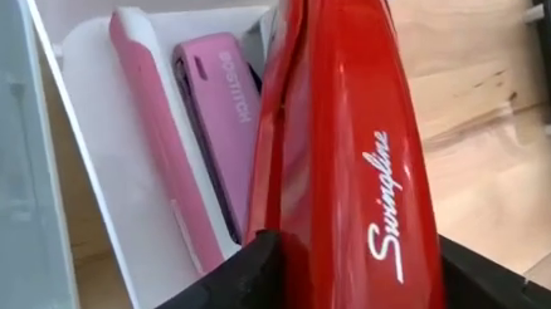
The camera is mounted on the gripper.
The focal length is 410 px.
From where this photo was taken, how far away is the surface at (345, 259)?
7.4 cm.
Judge whether the surface at (325, 246) lies more than 4 cm away from the camera.
Yep.
Determine whether the surface at (413, 16) is located at a distance greater than 20 cm from the camera.
Yep.
Is the surface at (515, 224) further back in the scene than the surface at (116, 186)?
Yep.
Camera-to-surface at (534, 268) range?
33.7 cm.
How far does the camera sit from the surface at (466, 133)?
30.4 cm.
What's the distance between the surface at (116, 186) and the surface at (534, 268)?
34.9 cm.
